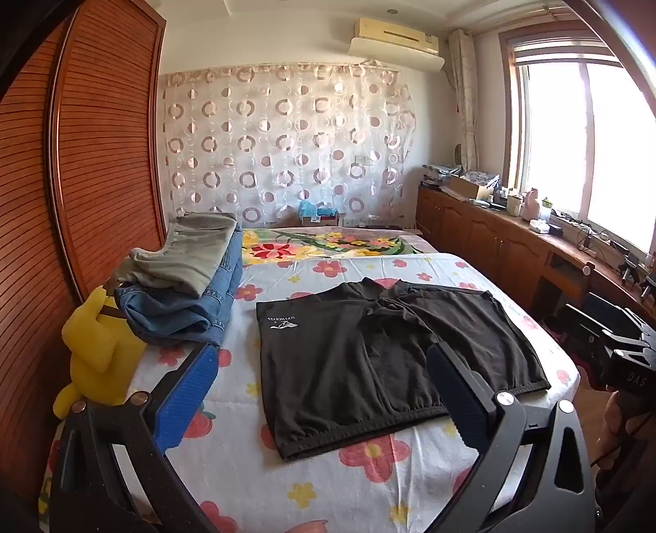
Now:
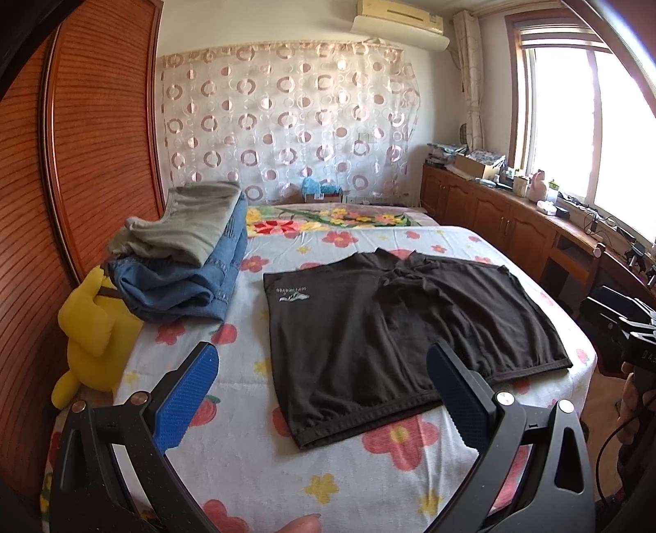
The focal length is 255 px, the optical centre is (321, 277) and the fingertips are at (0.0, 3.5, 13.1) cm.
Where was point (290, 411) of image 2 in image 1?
[277, 428]
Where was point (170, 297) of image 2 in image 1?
[171, 324]
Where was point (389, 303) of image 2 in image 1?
[371, 332]
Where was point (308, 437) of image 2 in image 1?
[291, 450]
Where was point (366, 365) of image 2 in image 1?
[346, 389]
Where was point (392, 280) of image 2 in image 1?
[375, 310]
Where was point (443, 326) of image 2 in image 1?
[421, 353]
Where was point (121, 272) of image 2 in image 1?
[126, 299]
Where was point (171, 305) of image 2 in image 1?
[172, 331]
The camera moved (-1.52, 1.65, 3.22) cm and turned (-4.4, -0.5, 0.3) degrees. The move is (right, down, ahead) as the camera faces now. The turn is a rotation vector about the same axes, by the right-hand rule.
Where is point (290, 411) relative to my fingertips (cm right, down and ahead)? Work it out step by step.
Match in image 1: (277, 428)
Lens distortion: too large to triangulate
Estimated depth: about 20.3 cm
Right of the camera: about -2.7 cm
Down from the camera: about 12.0 cm
From the fingertips = (right, down, depth) - fingertips = (-2.7, 12.0, 20.3) - (0.0, 3.5, 13.1) = (-2.7, 8.5, 7.2) cm
Would the fingertips close on that exact spot? no
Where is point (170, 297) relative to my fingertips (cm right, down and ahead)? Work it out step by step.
Match in image 1: (171, 324)
Lens distortion: too large to triangulate
Estimated depth: about 26.1 cm
Right of the camera: about -17.8 cm
Down from the camera: about 2.4 cm
From the fingertips = (right, down, depth) - fingertips = (-17.8, 2.4, 26.1) - (0.0, 3.5, 13.1) = (-17.8, -1.1, 13.0) cm
Would the fingertips close on that exact spot? no
